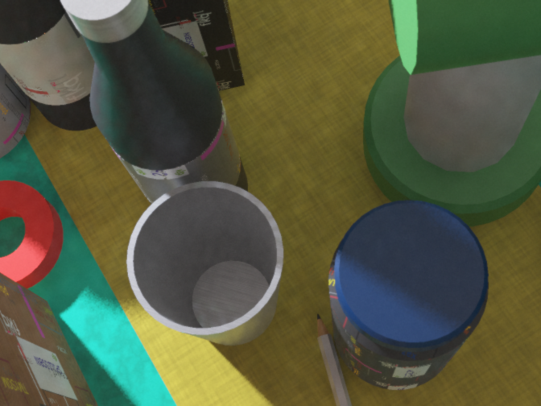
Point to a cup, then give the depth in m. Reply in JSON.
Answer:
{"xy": [208, 263], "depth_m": 0.505}

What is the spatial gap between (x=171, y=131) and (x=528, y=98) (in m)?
0.168

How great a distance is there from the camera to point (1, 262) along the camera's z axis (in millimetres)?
510

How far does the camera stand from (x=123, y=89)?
1.184ft

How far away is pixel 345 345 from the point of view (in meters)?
0.420

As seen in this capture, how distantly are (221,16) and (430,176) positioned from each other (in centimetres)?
14.6

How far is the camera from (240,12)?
0.569 m

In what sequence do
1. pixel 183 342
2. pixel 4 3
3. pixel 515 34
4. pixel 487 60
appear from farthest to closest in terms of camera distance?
pixel 183 342
pixel 4 3
pixel 487 60
pixel 515 34

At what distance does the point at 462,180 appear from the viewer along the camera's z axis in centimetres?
48.3

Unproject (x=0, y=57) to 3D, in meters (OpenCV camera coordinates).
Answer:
(-0.147, -0.079, 0.465)

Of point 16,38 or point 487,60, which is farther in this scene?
point 16,38

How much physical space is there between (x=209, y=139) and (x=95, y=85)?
2.48 inches

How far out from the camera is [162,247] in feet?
1.467

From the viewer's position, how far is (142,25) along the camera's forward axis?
1.080ft

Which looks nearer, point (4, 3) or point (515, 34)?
point (515, 34)

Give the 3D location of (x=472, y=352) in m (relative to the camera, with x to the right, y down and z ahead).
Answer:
(0.114, 0.084, 0.488)

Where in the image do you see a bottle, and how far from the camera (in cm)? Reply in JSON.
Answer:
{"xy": [155, 99], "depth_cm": 36.8}

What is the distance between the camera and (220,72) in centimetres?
52.9

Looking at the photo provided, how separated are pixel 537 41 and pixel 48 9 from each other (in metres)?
0.240
